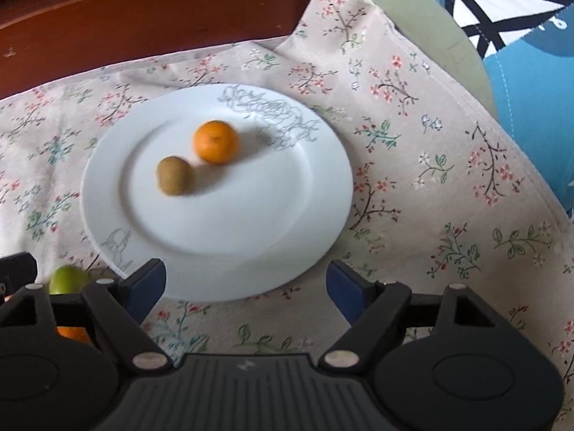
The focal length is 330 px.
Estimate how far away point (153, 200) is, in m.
0.23
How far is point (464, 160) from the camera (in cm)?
19.7
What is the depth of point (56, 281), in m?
0.17
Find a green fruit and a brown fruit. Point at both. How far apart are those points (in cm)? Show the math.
Green fruit: at (68, 278), depth ≈ 17.5 cm
Brown fruit: at (175, 173), depth ≈ 22.5 cm
Difference in the image plane ≈ 8.9 cm
Depth difference = 22.5 − 17.5 = 5.0 cm
Total distance = √(difference in the image plane² + depth difference²) = √(8.9² + 5.0²) = 10.2 cm
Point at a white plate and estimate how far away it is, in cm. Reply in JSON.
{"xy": [258, 219], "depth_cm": 22.4}
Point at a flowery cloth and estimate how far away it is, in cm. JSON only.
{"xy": [450, 201], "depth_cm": 20.8}
